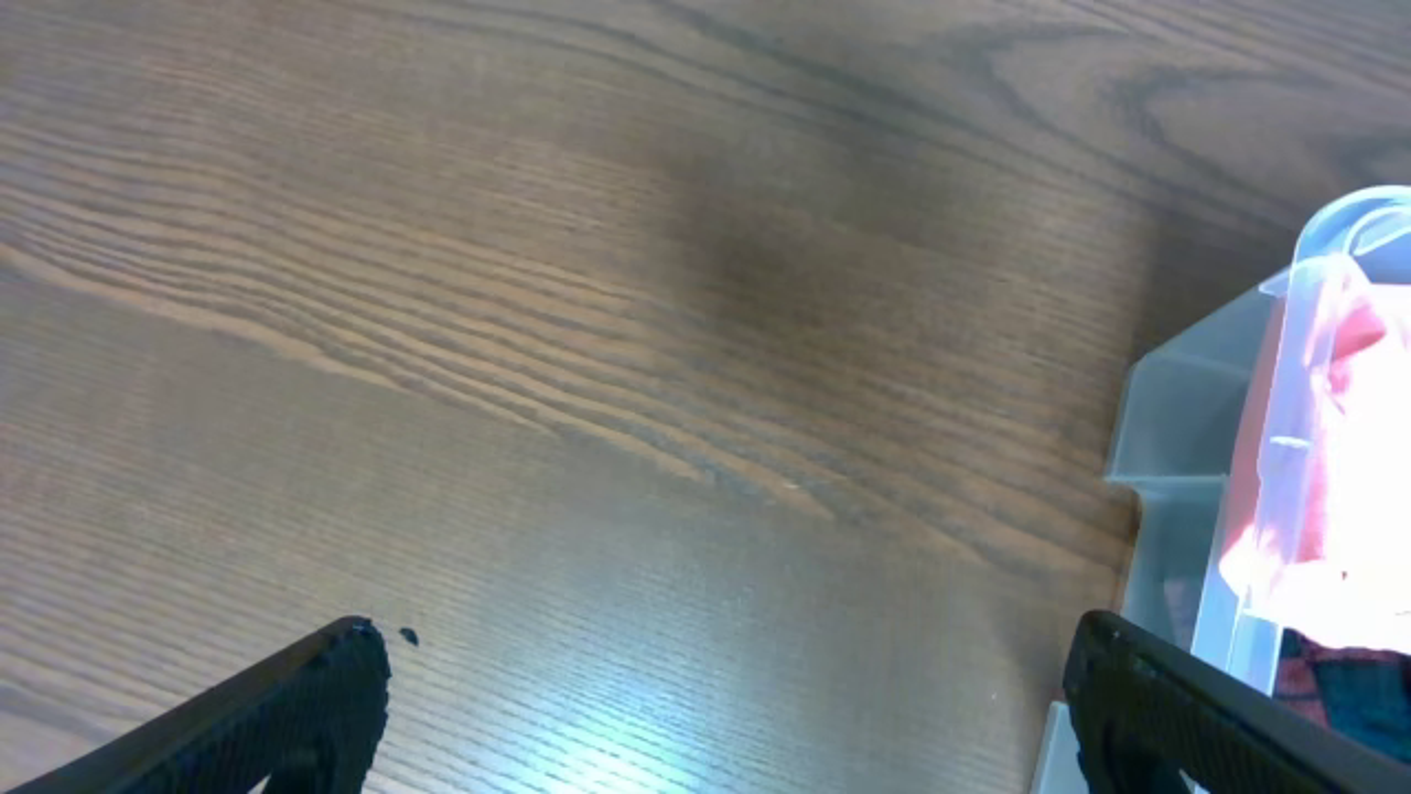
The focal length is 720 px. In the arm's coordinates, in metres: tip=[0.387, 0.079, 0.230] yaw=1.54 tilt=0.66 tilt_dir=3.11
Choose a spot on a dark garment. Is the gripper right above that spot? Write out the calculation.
Dark garment: at (1345, 684)
Where the gripper would land: (707, 574)
Error right in the image ≈ 0.224 m
Error up in the image ≈ -0.033 m
Image right, in the arm's axes = (cos(yaw), sin(yaw)) = (cos(1.54), sin(1.54)) = (0.031, 1.000)
Image up, in the arm's axes = (-sin(yaw), cos(yaw)) = (-1.000, 0.031)
Move = error right * image right + error up * image up = 0.224 * (0.031, 1.000) + (-0.033) * (-1.000, 0.031) = (0.040, 0.223) m
New position = tip + move = (0.387, 0.079) + (0.040, 0.223) = (0.427, 0.302) m
Length of the move = sqrt(0.040^2 + 0.223^2) = 0.227 m
Lined up (within 0.02 m)? 0.227 >= 0.02, so no
